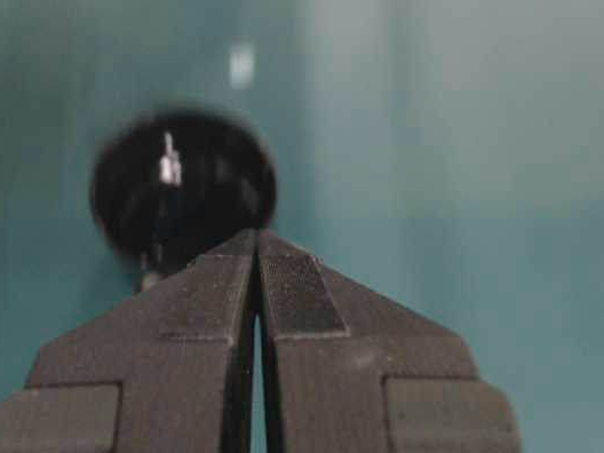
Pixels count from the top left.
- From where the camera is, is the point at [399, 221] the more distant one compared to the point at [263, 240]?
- Yes.
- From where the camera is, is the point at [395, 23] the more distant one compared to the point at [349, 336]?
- Yes.
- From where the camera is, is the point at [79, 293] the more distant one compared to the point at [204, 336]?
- Yes.
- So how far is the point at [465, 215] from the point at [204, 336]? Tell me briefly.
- ~10.4 inches
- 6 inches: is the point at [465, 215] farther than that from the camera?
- Yes.
